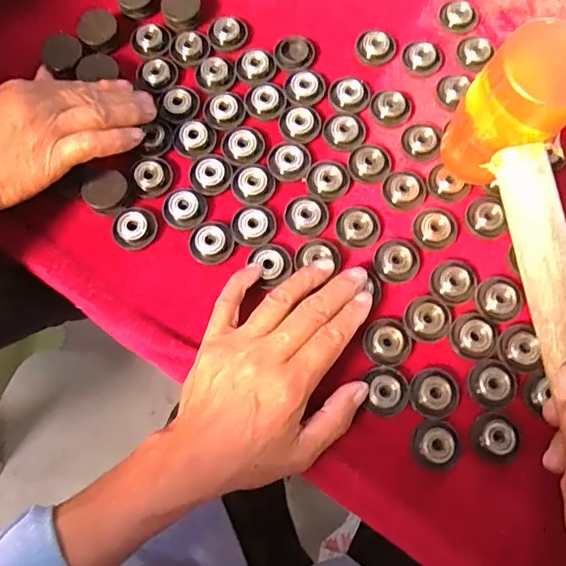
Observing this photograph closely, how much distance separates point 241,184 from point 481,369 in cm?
21.9

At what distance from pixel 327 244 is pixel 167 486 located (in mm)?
191

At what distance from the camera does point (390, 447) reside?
0.328 m

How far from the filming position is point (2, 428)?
40.41 inches

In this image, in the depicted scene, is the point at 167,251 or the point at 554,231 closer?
the point at 554,231

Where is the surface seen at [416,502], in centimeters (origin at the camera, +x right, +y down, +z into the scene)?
(8.7, 14.4, 32.3)

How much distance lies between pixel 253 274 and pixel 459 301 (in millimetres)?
148

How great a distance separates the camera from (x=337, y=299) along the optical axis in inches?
12.61

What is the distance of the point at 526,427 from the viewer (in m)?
0.331

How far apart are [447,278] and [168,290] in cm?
20.2

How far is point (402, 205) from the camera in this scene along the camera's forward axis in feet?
1.236

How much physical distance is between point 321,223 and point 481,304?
130 mm

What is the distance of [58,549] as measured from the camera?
0.969ft

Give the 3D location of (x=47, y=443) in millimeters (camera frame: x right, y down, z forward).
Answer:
(-522, 356, 1092)

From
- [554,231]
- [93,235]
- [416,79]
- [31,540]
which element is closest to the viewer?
[554,231]

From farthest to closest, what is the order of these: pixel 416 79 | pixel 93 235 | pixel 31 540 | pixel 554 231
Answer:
1. pixel 416 79
2. pixel 93 235
3. pixel 31 540
4. pixel 554 231

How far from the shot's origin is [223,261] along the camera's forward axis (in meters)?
0.364

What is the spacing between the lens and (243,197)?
380 mm

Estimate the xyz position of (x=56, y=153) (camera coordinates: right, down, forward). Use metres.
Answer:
(-0.148, -0.085, 0.321)

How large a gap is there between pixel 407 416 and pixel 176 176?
0.803ft

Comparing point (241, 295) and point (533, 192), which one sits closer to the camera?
point (533, 192)

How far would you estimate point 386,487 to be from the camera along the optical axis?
0.322 m

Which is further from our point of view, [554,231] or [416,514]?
[416,514]
